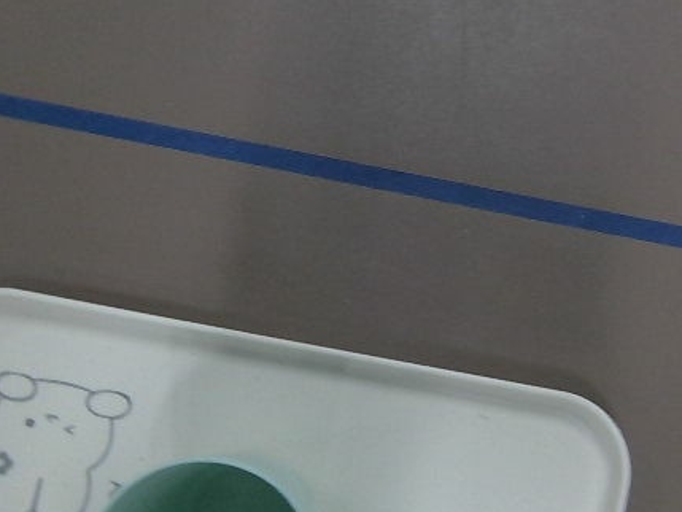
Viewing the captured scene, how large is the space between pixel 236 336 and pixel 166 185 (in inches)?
3.01

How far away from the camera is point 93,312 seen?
329mm

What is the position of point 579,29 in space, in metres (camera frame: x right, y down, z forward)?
(0.112, -0.106, 0.342)

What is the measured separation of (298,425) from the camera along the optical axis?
32.2cm

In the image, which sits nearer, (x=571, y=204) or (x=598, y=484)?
(x=598, y=484)

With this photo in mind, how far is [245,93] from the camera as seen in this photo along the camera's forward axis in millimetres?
346

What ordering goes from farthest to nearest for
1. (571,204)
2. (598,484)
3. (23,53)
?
(23,53)
(571,204)
(598,484)

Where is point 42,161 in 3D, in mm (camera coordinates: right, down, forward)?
(-134, -42, 346)

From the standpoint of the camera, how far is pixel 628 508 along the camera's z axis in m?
0.312

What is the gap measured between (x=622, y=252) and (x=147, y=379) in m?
0.221

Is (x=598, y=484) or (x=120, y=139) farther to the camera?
(x=120, y=139)

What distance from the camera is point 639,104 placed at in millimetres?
336

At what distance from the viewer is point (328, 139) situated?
34.1cm

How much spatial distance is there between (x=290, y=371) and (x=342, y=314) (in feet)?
0.113

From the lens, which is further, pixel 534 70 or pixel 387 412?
pixel 534 70

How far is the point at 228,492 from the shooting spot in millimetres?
317

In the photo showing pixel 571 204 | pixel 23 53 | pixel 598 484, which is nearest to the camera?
pixel 598 484

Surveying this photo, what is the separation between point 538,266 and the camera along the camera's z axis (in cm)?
32.8

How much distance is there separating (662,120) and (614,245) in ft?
0.209

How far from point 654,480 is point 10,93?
0.340 m

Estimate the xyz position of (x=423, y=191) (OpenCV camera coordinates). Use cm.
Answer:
(3.8, -2.9, 33.5)

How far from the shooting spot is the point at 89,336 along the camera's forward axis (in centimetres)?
33.2

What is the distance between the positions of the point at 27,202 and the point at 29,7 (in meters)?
0.091
